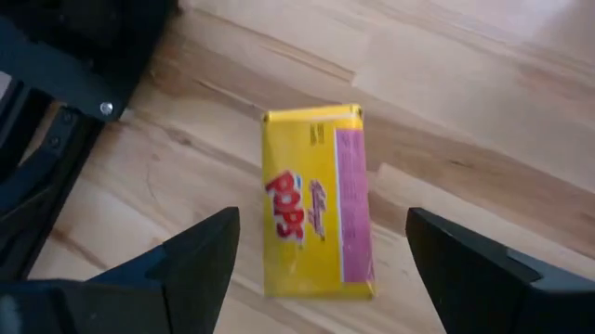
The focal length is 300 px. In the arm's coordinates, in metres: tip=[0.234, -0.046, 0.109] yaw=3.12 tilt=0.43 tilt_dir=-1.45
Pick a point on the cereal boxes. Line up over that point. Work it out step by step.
Cereal boxes: pixel (316, 199)
Going straight down, the gripper lands at: (327, 222)
Gap right in the picture ≈ -0.004 m
Gap up in the picture ≈ 0.009 m
Picture right, in the arm's axes = (cos(yaw), sin(yaw)) = (cos(3.12), sin(3.12)) = (-1.000, 0.022)
Picture up, in the arm's axes = (-sin(yaw), cos(yaw)) = (-0.022, -1.000)
Move = gap right · picture right + gap up · picture up = -0.004 · (-1.000, 0.022) + 0.009 · (-0.022, -1.000) = (0.004, -0.009) m
New position = tip + move = (0.234, -0.046) + (0.004, -0.009) = (0.238, -0.055) m
Length of the move = √(0.004² + (-0.009)²) = 0.010 m
Lined up already (within 0.02 m)? 0.010 < 0.02, so yes
